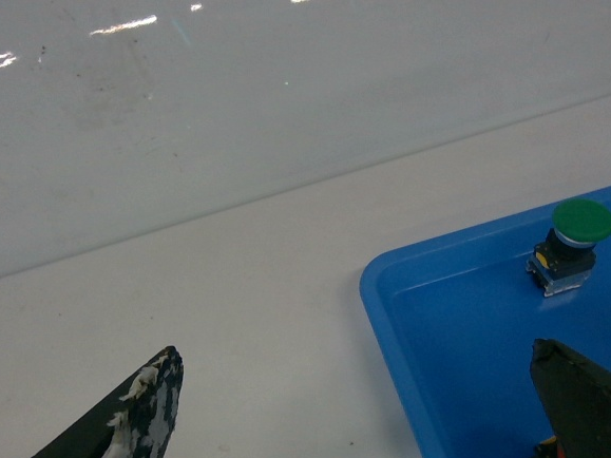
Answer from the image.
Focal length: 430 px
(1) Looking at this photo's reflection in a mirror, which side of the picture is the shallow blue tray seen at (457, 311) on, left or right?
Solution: left
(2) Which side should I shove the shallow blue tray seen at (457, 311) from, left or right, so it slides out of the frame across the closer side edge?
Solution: left
